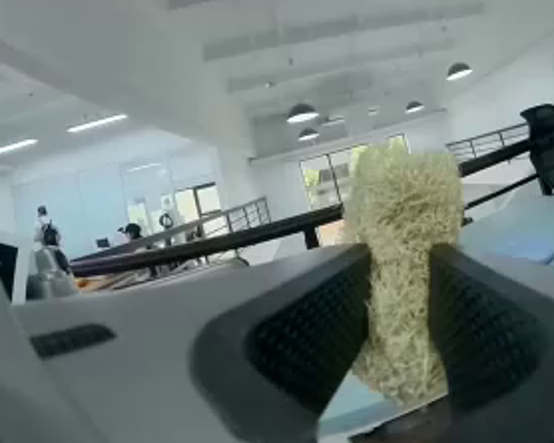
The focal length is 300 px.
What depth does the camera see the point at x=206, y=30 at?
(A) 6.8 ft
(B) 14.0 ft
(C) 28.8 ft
(B)
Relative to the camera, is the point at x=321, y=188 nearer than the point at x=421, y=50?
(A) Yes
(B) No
(B)
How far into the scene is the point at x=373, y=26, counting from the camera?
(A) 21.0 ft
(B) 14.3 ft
(B)
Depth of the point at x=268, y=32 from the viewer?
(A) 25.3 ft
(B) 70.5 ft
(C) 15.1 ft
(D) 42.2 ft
(C)
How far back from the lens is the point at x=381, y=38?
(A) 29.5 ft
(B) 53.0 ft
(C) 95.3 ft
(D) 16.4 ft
(D)
